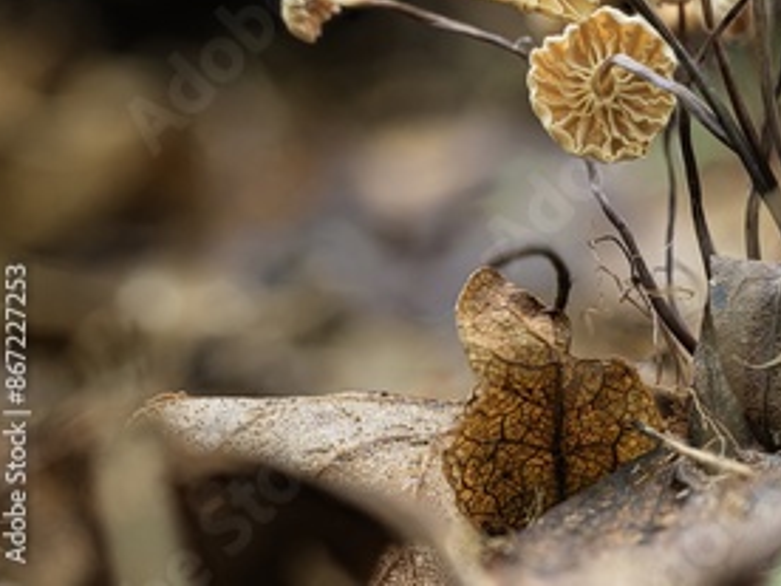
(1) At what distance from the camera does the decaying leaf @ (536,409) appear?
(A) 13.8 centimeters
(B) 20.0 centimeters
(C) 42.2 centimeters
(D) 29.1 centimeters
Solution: A
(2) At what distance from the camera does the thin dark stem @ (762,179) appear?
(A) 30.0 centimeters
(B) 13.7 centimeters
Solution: B
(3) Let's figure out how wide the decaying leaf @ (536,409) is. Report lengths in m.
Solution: 0.012 meters
